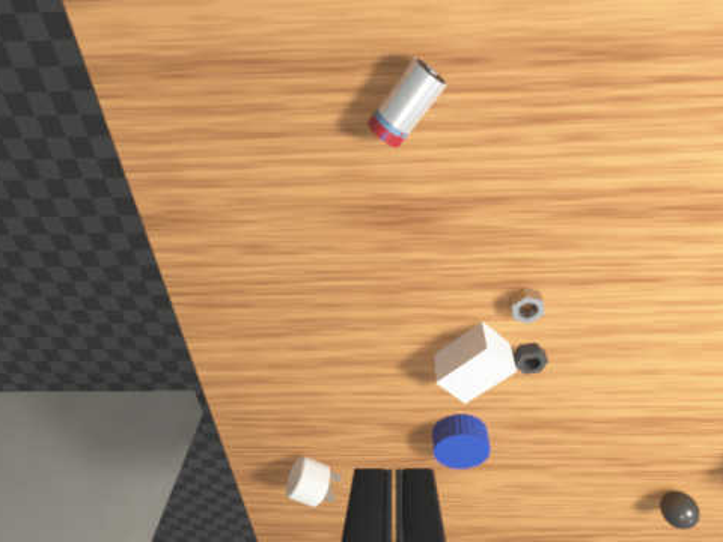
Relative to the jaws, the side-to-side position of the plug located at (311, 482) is 8.6 centimetres to the left.
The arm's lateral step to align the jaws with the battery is 0.7 centimetres to the right.
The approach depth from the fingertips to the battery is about 23.6 centimetres.
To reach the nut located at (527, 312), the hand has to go right.
